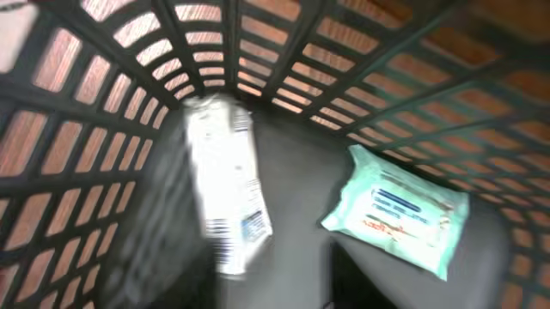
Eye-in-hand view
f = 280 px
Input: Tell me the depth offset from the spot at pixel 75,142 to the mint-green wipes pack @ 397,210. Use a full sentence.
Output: With the spot at pixel 75,142 set to zero depth, the mint-green wipes pack @ 397,210 sits at 105 millimetres.
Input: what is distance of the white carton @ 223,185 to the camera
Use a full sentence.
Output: From the lens, the white carton @ 223,185 is about 217 millimetres away.
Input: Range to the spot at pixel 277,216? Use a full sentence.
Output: From where the picture was taken, the spot at pixel 277,216 is about 254 millimetres away.
